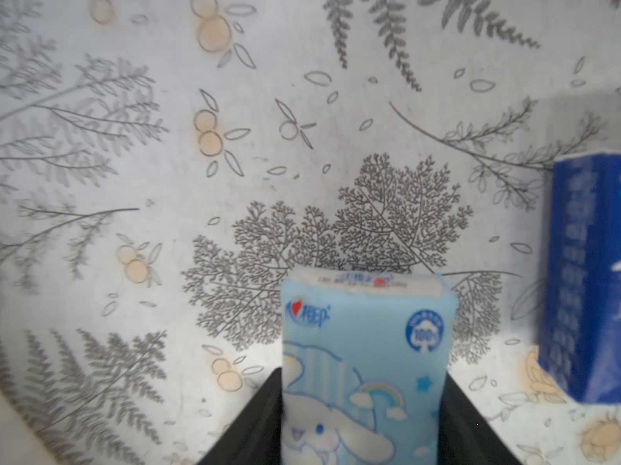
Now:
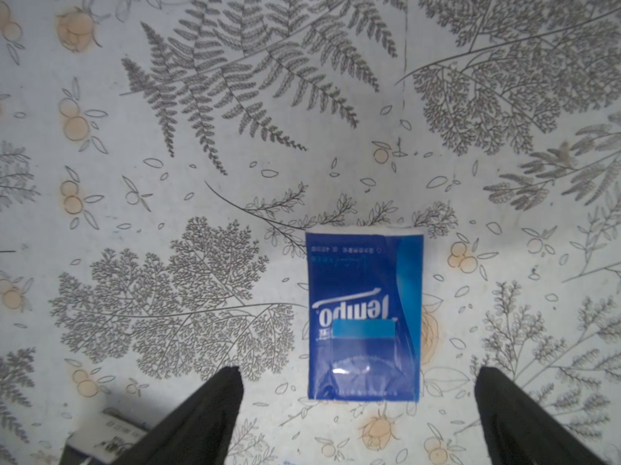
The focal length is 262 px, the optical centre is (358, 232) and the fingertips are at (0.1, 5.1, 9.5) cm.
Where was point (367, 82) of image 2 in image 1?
out of view
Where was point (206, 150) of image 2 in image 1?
[393, 55]
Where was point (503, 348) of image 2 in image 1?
out of view
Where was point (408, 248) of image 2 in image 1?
out of view
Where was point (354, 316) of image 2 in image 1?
out of view
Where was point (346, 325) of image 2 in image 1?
out of view
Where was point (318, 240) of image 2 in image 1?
out of view
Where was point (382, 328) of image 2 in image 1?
out of view
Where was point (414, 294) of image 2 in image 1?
out of view
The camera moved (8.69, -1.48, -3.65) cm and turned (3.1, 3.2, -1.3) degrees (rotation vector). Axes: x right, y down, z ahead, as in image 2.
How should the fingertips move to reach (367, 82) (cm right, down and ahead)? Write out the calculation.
Same point in image 1: out of view, so can't triangulate
Estimated depth ≈ 13.3 cm
Right of the camera ≈ 0.4 cm
Down from the camera ≈ -7.1 cm
From the fingertips = (right, down, depth) - fingertips = (0.4, -7.1, 13.3) - (0.1, 5.1, 9.5) = (0.3, -12.2, 3.8) cm
Between the fingers? no
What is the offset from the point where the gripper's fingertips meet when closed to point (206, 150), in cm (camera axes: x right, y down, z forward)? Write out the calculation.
Same point in image 1: (393, 55)
Lens distortion: small
Corrected for the turn = (393, 55) rotated by (-3.1, -3.2, 1.3) degrees = (381, 77)
Shift in x = 381 - 206 = 175 px
Pixels from centre = 381 - 358 = 23 px
Depth = (focal length * move right - pixels from centre * move ahead) / shift = (262 * 8.69 - 23 * (-3.65)) / 175 = (2276.78 - (-83.95)) / 175 = 2360.73 / 175 = 13.5 cm
Right of the camera ≈ -7.9 cm
Down from the camera ≈ -4.0 cm
From the fingertips = (right, down, depth) - fingertips = (-7.9, -4.0, 13.5) - (0.1, 5.1, 9.5) = (-8.0, -9.1, 4.0) cm
Between the fingers? no
